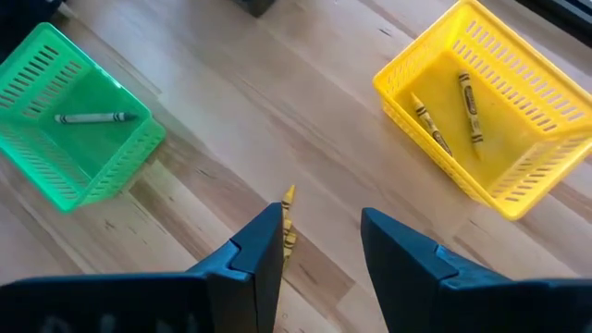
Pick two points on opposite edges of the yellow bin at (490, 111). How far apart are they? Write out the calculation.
True size: about 15.2 cm
Edges: (420, 36), (562, 178)
Apparent size = sqrt((562 - 420)^2 + (178 - 36)^2) = 201 px
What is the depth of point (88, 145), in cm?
31.7
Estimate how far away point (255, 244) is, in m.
0.07
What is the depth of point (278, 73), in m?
0.31
